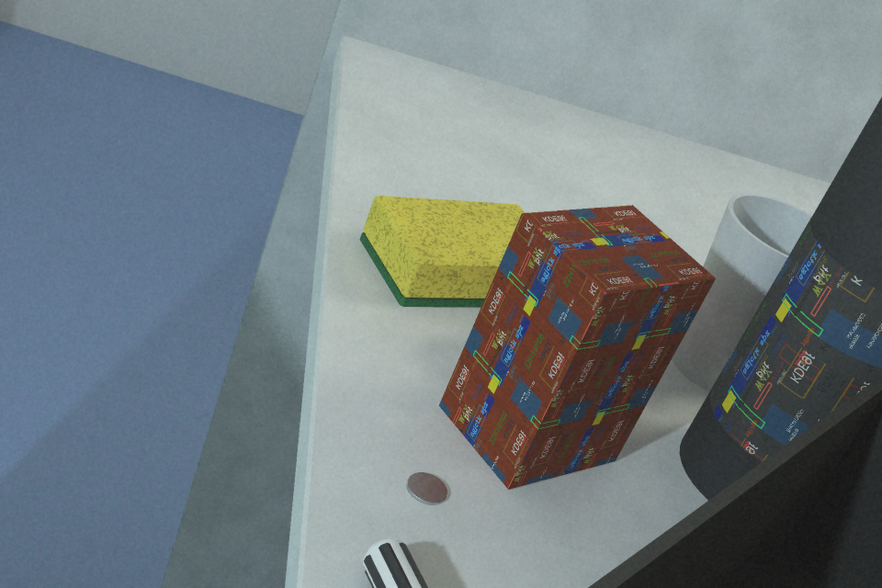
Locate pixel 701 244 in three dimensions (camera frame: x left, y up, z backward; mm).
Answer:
(-198, 37, -922)

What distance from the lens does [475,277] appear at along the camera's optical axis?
2.377ft

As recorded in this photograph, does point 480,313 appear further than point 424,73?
No

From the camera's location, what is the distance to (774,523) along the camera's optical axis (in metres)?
0.58

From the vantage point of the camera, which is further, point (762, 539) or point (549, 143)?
point (549, 143)

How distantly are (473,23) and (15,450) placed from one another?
3.644ft

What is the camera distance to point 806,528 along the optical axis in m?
0.63

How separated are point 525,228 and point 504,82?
494mm

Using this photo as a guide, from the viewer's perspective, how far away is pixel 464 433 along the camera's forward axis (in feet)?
2.08

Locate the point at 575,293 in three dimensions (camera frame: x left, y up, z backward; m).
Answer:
(-0.062, 0.000, -0.561)

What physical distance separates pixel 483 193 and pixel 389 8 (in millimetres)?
230

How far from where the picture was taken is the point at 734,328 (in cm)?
72.3

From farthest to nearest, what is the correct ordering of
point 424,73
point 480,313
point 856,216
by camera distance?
point 424,73
point 480,313
point 856,216

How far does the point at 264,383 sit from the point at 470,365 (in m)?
0.64

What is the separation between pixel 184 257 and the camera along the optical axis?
2335mm

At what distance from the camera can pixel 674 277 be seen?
0.58 m

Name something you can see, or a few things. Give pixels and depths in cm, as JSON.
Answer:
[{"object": "sponge", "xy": [438, 248], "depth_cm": 71.7}]

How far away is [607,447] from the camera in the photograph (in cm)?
64.5
